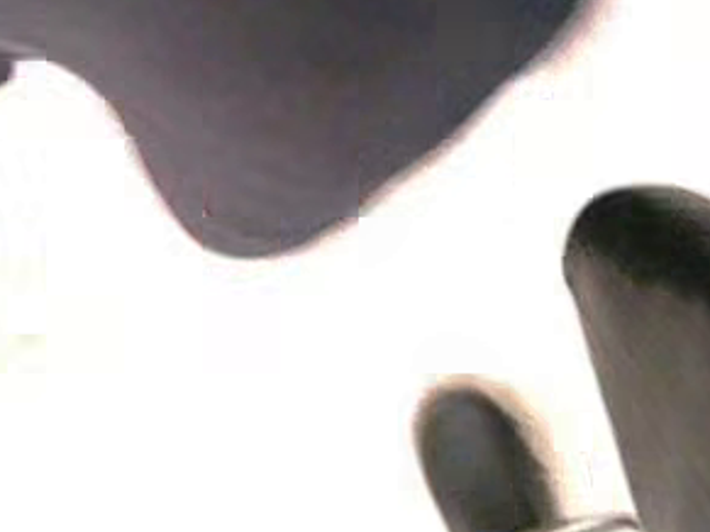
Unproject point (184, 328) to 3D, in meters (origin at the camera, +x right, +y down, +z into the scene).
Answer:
(-0.116, 0.042, 0.664)

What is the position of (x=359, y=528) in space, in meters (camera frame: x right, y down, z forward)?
(0.001, 0.166, 0.649)

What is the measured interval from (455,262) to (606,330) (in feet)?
1.797

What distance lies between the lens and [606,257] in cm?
9.8

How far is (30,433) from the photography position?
675mm

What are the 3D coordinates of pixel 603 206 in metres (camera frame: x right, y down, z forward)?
(0.024, -0.006, 0.102)

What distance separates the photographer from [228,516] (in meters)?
0.657

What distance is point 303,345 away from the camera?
65.4 centimetres

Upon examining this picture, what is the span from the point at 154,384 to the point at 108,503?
87mm

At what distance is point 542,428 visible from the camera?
0.639 metres

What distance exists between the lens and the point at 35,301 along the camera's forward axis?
677 millimetres

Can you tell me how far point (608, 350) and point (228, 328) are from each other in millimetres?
574

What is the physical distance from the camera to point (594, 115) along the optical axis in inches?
24.96

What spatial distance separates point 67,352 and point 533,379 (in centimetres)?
31.1

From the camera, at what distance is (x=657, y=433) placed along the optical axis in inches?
3.46

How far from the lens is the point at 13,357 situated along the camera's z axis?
67.8 cm
